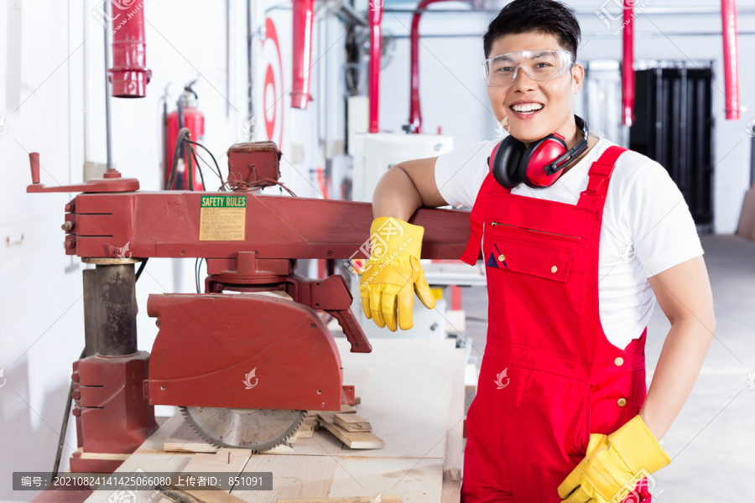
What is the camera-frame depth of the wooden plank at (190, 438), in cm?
154.1
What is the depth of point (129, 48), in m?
1.809
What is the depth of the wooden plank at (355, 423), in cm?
159.2
